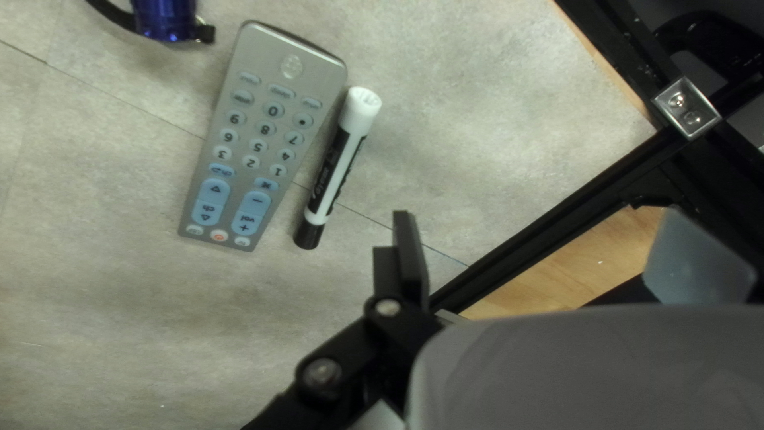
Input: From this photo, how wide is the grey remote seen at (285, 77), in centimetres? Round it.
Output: From the image, the width of the grey remote seen at (285, 77) is estimated at 5 centimetres.
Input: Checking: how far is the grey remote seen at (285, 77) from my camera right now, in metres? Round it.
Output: The grey remote seen at (285, 77) appears at a camera distance of 0.19 metres.
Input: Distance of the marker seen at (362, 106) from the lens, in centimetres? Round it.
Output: The camera sees the marker seen at (362, 106) at a depth of 22 centimetres.
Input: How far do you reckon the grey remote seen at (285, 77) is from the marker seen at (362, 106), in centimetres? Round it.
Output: The real-world distance between the grey remote seen at (285, 77) and the marker seen at (362, 106) is approximately 4 centimetres.
